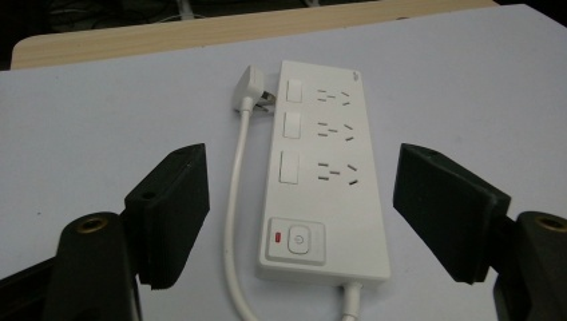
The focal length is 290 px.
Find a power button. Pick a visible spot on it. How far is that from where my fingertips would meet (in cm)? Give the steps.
Where the fingertips would meet: pixel (309, 177), depth ≈ 11.2 cm
Power button: pixel (301, 240), depth ≈ 19.0 cm
Forward = object depth - fingertip depth = 19.0 - 11.2 = 7.8 cm
Right of the fingertips ≈ 0.2 cm
Down from the fingertips ≈ 4.6 cm
Straight-line distance = √(forward² + right² + down²) = √(7.8² + 0.2² + 4.6²) = 9.1 cm
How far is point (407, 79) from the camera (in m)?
0.354
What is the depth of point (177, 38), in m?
0.441
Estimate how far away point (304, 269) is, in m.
0.181
